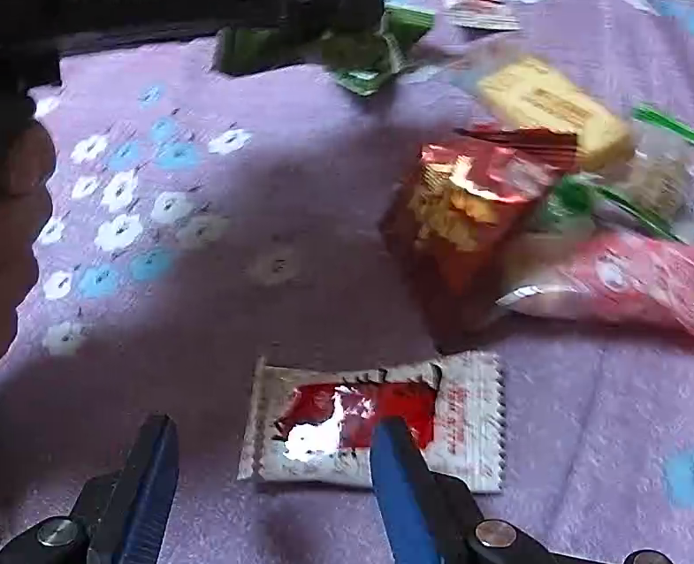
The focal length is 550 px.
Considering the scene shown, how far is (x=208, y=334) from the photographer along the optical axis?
18.4cm

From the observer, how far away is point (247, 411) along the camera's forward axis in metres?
0.16

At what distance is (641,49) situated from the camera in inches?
8.23

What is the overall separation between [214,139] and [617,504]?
8.85 inches

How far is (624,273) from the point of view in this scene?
137mm

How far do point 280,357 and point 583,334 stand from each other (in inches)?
3.75

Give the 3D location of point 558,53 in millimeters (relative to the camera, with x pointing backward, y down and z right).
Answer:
(-226, -106, 102)

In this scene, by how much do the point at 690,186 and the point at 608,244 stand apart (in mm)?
49

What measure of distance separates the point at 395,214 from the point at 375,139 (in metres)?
0.06

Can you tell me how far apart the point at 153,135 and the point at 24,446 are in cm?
17.0

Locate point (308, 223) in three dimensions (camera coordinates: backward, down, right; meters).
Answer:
(-0.203, -0.022, -0.014)

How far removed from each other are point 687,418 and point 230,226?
0.580 ft

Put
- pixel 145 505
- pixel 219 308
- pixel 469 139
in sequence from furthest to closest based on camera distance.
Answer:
pixel 219 308 → pixel 469 139 → pixel 145 505

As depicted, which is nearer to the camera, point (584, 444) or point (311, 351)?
point (584, 444)

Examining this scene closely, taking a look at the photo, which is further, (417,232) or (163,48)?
(163,48)

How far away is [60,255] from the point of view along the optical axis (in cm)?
23.0

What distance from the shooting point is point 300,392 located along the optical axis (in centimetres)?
16.2

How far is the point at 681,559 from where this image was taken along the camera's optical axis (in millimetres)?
107

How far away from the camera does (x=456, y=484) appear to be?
0.10 metres

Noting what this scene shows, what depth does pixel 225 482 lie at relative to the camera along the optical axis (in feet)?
0.49

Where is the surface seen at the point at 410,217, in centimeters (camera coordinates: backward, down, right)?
(-17.1, -2.0, 2.0)

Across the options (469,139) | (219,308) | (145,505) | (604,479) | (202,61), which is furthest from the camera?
(202,61)

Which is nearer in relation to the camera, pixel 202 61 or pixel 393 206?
pixel 393 206
